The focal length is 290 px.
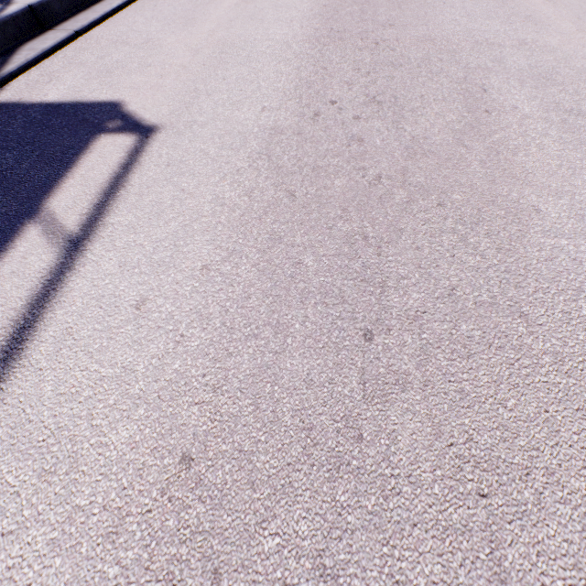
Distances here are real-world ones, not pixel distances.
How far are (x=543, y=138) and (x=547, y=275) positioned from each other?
1.17 metres

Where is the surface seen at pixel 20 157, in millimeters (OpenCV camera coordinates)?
(-1835, -910, 1974)

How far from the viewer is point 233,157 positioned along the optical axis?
1880mm

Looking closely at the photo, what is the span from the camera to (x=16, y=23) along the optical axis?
306 centimetres

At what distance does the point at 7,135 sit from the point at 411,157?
9.40 ft

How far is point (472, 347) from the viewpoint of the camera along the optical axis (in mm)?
1107

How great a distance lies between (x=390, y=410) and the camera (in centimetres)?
99

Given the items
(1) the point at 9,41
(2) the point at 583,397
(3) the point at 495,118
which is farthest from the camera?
(1) the point at 9,41

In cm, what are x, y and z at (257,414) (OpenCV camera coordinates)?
(-12, 42, 100)

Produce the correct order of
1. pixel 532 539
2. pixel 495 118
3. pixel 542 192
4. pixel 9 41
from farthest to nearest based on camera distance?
1. pixel 9 41
2. pixel 495 118
3. pixel 542 192
4. pixel 532 539

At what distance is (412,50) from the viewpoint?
274 cm

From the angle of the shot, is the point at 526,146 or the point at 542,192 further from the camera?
the point at 526,146

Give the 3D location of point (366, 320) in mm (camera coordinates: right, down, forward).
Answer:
(298, 113, 1187)

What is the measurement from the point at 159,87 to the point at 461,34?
298cm

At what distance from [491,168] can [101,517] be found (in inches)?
93.4

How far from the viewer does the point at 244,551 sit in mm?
806

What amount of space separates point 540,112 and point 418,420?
2.38 meters

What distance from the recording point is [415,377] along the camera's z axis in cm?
105

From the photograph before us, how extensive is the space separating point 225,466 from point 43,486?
1.86 ft

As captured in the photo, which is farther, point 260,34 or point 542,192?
point 260,34

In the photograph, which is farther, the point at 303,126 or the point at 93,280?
the point at 303,126

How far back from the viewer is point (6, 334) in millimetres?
1217

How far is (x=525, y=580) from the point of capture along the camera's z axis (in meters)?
0.75
